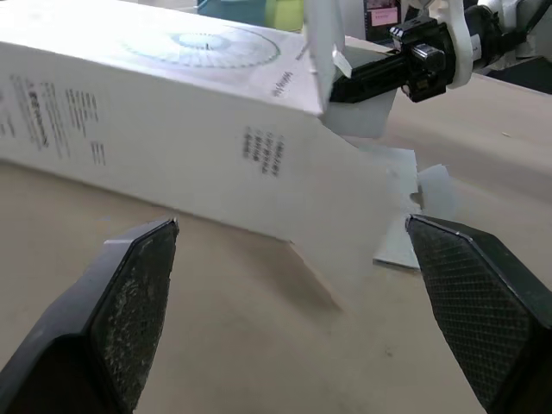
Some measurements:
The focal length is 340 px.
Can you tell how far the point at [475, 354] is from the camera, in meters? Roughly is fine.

0.07 m

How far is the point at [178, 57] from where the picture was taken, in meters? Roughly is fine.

0.20 m

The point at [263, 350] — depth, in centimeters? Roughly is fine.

15 cm

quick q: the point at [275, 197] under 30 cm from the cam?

Yes

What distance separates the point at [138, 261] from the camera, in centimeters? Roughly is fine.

7 cm

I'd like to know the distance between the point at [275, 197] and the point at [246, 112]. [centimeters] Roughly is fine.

5 cm

